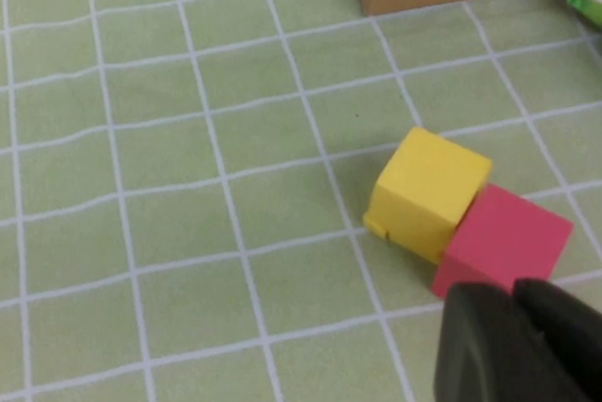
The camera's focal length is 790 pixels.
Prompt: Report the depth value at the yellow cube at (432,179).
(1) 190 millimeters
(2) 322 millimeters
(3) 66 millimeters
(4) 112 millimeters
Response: 2

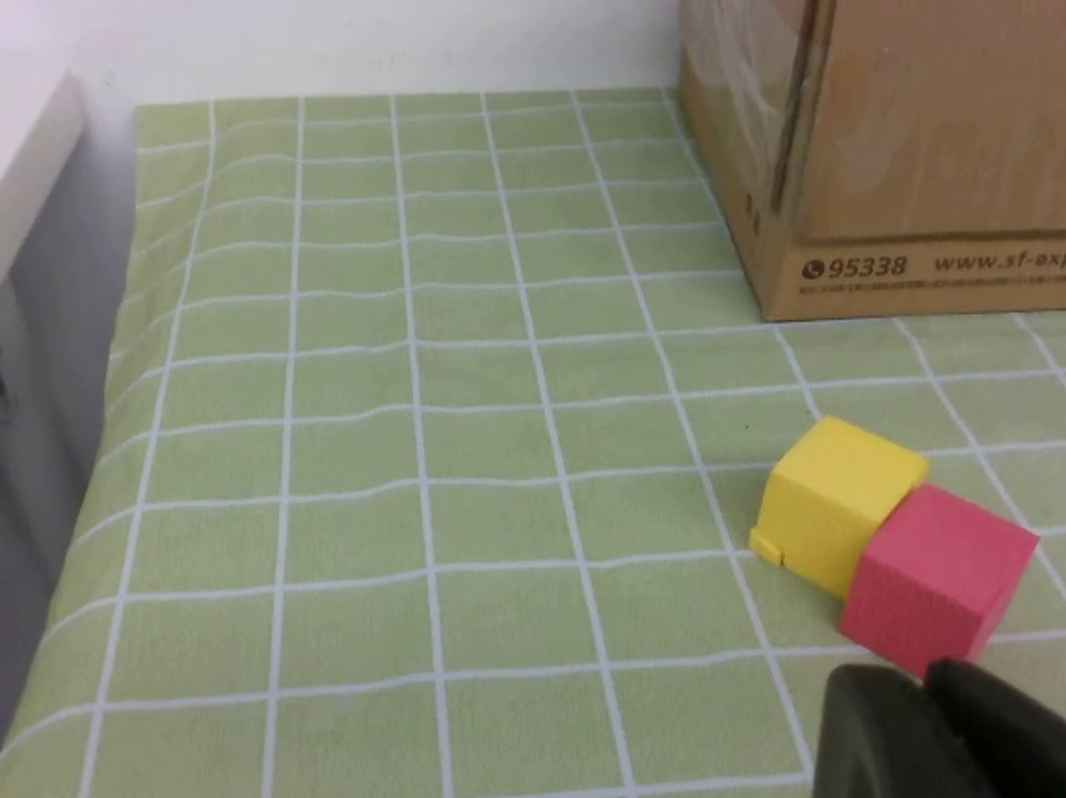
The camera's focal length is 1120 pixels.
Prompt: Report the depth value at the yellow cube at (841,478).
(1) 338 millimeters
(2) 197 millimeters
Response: 1

